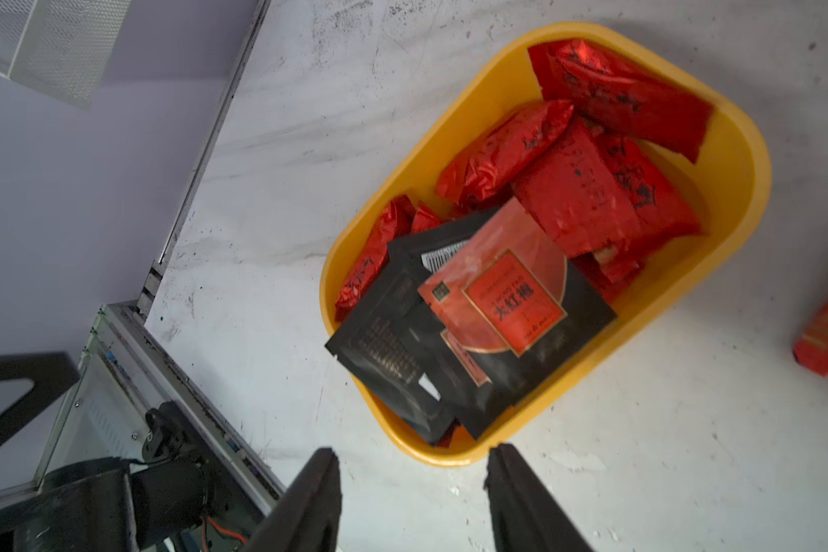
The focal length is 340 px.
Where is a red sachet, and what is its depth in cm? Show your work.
Pixel: (618, 93)
Opposite edges: (529, 51), (704, 134)
Size in pixels = √((704 − 529)² + (134 − 51)²) = 194 px
Actual size ≈ 10.6 cm
Distance from the camera = focal length × actual size ÷ size in pixels = 340 × 10.6 ÷ 194 = 18.6 cm
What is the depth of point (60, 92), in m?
0.286
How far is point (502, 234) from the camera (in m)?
0.204
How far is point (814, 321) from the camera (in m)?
0.180
